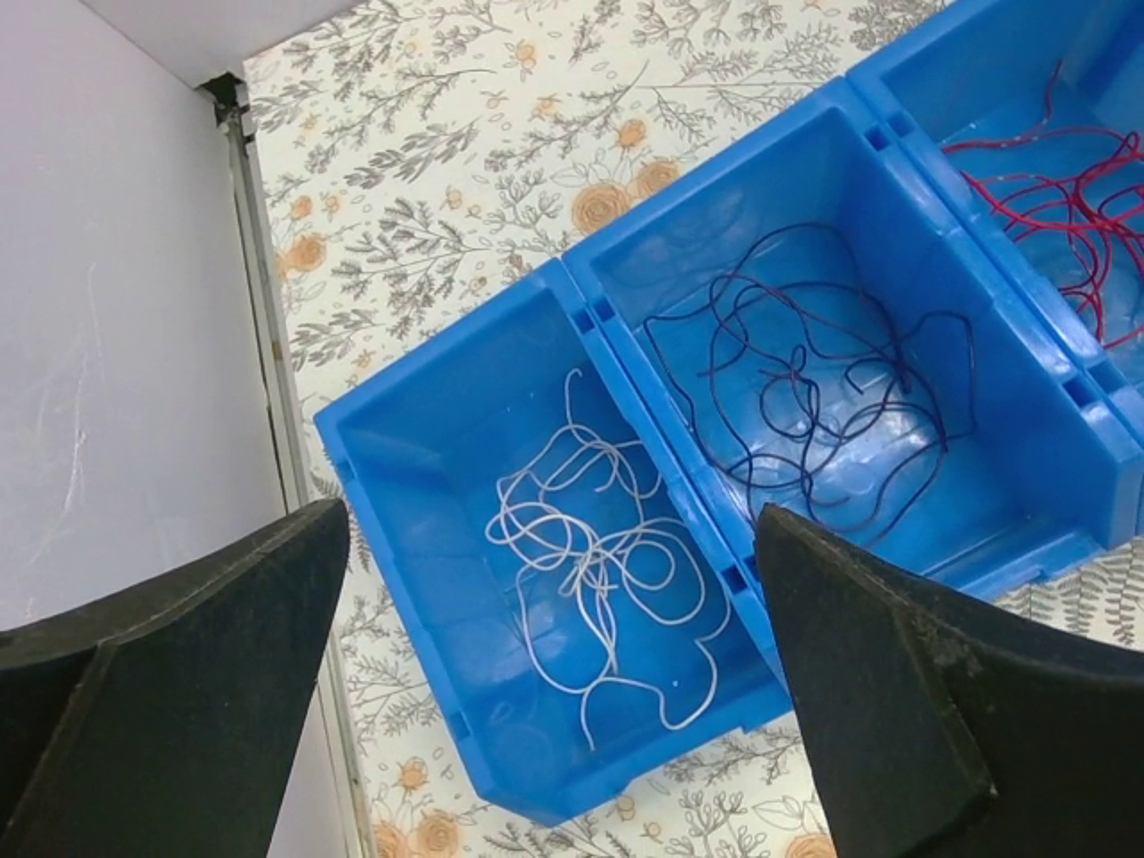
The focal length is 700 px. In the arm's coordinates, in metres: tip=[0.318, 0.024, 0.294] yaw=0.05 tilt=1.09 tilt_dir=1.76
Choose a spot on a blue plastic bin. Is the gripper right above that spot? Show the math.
Blue plastic bin: at (422, 438)
Going straight down, the gripper lands at: (677, 556)
Offset right in the image ~ -0.149 m
Offset up in the image ~ 0.072 m
Image right, in the arm's axes = (cos(yaw), sin(yaw)) = (cos(0.05), sin(0.05)) = (0.999, 0.050)
Image up, in the arm's axes = (-sin(yaw), cos(yaw)) = (-0.050, 0.999)
Move = offset right * image right + offset up * image up = -0.149 * (0.999, 0.050) + 0.072 * (-0.050, 0.999) = (-0.152, 0.064) m
New position = tip + move = (0.318, 0.024) + (-0.152, 0.064) = (0.166, 0.088) m
Length of the move = sqrt((-0.152)**2 + 0.064**2) = 0.165 m
Lined up (within 0.02 m)? 0.165 >= 0.02, so no
